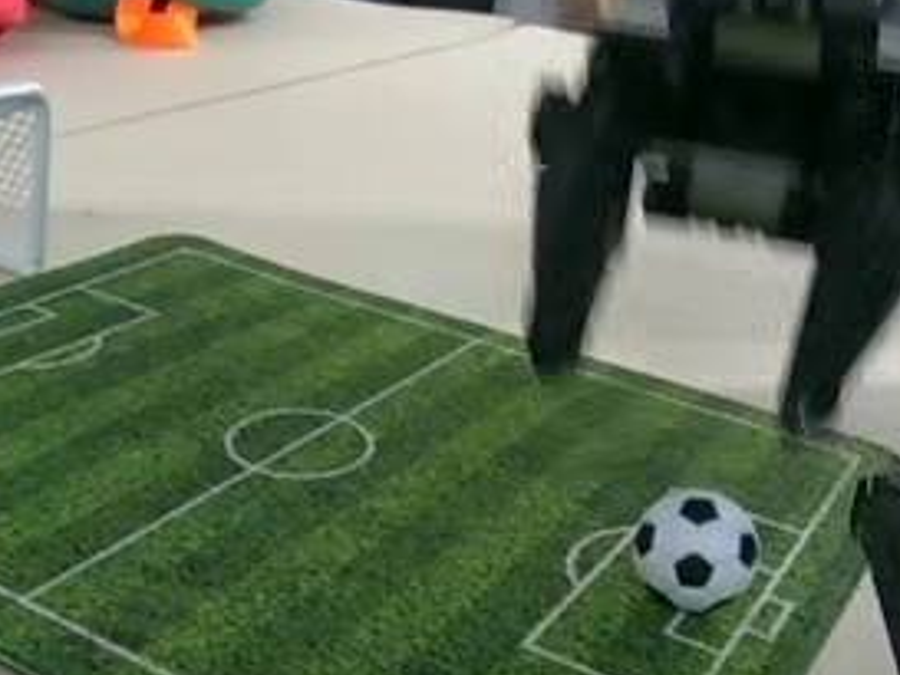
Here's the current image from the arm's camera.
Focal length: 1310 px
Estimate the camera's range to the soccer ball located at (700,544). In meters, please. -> The soccer ball located at (700,544) sits about 0.233 m away.
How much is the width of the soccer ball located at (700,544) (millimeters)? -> Approximately 22 mm.
